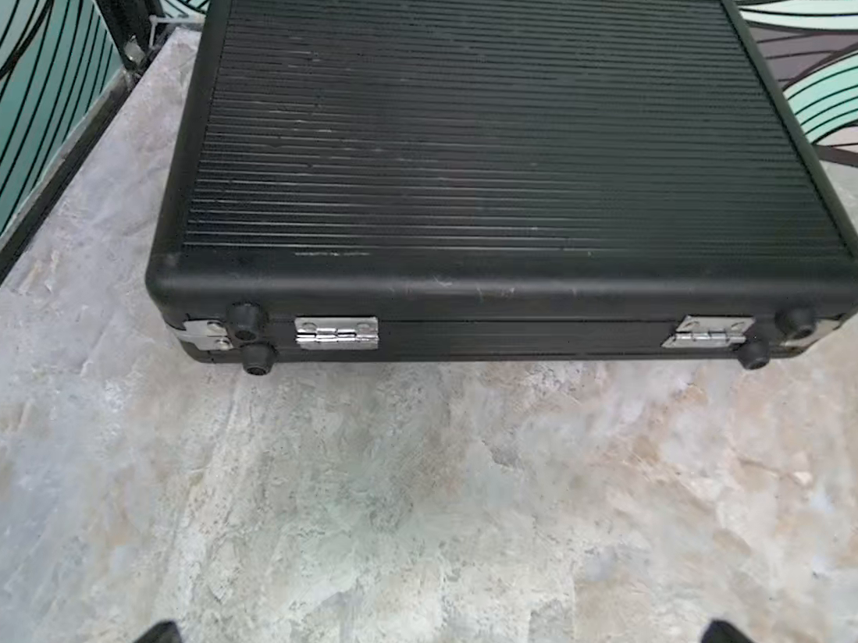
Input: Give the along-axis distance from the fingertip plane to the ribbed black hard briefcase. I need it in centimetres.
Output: 18.5 centimeters.
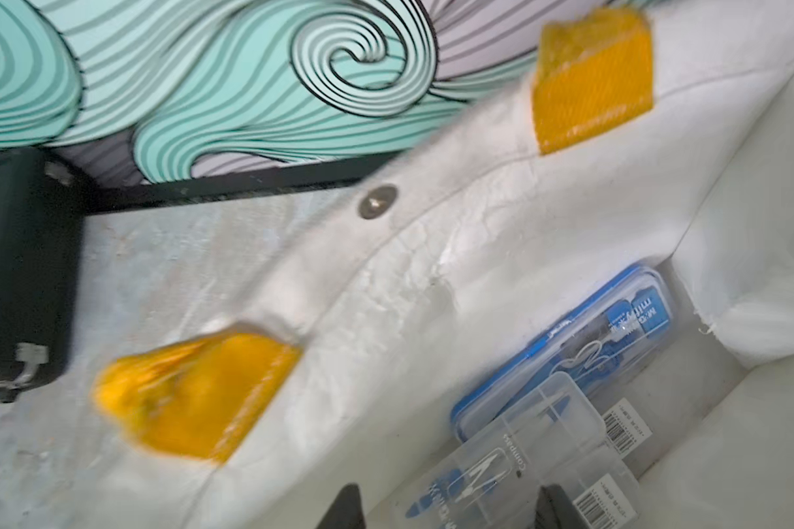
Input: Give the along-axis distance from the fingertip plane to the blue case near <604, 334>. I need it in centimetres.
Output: 15.8 centimeters.
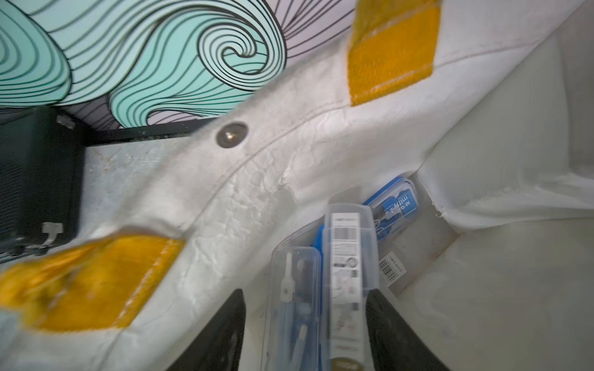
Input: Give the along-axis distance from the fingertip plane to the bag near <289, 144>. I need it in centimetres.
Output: 3.2 centimeters.
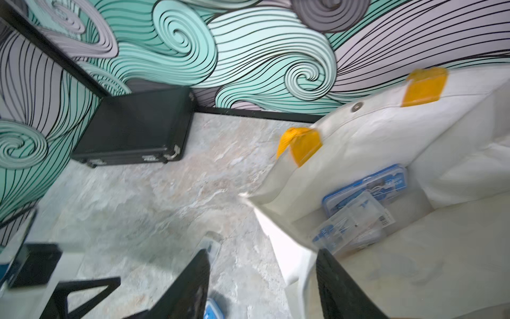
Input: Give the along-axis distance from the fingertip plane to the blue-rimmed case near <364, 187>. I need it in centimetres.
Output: 19.3 centimeters.
